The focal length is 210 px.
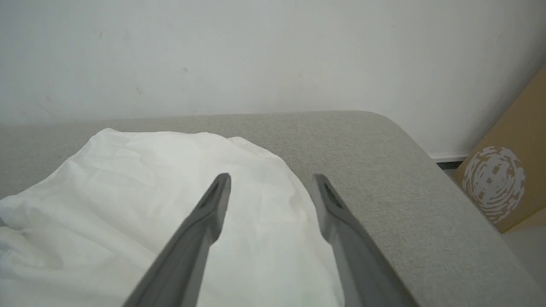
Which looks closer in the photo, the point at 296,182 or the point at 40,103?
the point at 296,182

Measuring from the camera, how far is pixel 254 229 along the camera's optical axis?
0.209 meters

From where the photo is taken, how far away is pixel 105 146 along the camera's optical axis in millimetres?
321

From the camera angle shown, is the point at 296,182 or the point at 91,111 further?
the point at 91,111

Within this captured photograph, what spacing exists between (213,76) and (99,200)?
1.173ft

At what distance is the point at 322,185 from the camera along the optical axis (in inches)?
3.87

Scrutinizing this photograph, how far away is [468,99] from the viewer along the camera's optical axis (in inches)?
23.77

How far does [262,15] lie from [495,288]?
0.531m

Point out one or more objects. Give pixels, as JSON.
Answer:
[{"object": "brown cardboard box", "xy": [508, 179]}]

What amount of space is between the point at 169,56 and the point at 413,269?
555 millimetres

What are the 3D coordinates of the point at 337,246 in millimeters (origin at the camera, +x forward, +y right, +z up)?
(75, 24, -33)

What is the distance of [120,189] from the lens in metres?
0.252

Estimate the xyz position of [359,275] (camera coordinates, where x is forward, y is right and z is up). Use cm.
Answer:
(6.1, 2.6, -3.6)

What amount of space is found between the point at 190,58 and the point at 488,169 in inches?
36.39

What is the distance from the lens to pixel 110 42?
0.428 m

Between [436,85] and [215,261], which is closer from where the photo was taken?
[215,261]

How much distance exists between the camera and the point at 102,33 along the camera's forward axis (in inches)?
16.31

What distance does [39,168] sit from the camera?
282 mm
